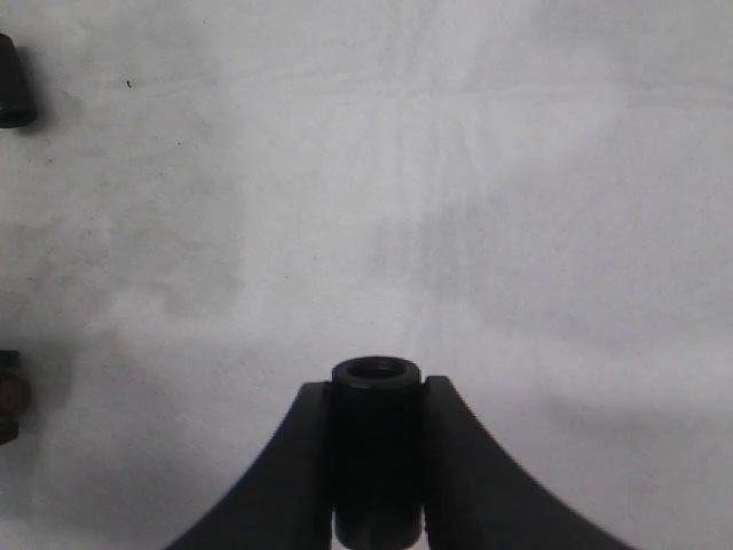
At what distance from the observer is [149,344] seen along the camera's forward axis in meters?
0.225

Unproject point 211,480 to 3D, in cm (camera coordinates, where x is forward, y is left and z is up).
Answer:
(22.2, 6.3, -9.0)

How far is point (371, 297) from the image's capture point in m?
0.216

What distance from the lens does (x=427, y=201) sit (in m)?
0.215

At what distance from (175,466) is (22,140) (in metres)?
0.146

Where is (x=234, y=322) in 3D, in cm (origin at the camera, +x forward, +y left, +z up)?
(22.2, 5.4, -2.8)

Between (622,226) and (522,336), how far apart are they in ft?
0.178

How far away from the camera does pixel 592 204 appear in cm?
20.9

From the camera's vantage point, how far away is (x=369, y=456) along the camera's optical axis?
0.102 metres

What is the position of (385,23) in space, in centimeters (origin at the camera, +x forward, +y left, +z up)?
(21.8, -0.5, 8.8)

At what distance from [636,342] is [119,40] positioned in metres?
0.232

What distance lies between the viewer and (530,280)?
21.0 cm

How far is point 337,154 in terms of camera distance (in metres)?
0.219

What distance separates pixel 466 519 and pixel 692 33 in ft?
0.673

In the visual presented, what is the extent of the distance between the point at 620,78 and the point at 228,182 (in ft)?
0.503

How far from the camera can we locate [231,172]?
8.79 inches

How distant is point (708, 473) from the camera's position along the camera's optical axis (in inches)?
7.97

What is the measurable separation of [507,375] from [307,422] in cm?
13.0
